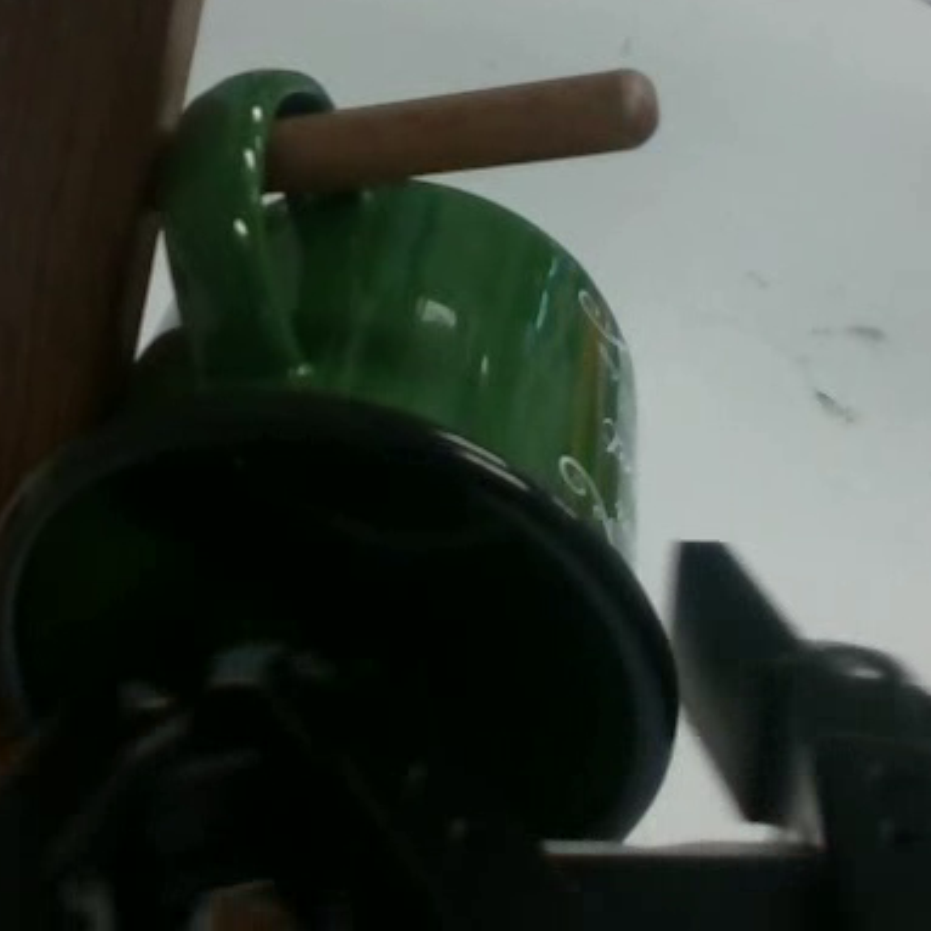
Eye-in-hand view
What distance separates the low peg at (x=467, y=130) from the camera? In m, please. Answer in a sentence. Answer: The range from the camera to the low peg at (x=467, y=130) is 0.173 m.
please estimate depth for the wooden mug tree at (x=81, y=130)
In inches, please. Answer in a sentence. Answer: Looking through the camera, the wooden mug tree at (x=81, y=130) is about 7.1 in away.
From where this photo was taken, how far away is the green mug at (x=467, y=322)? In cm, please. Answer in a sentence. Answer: In camera coordinates, the green mug at (x=467, y=322) has a depth of 19.8 cm.
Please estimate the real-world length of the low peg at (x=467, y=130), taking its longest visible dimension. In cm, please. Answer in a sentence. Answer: The length of the low peg at (x=467, y=130) is about 4.8 cm.
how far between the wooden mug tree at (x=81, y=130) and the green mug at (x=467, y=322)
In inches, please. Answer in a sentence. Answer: Measured point to point, the wooden mug tree at (x=81, y=130) and the green mug at (x=467, y=322) are 2.3 in apart.
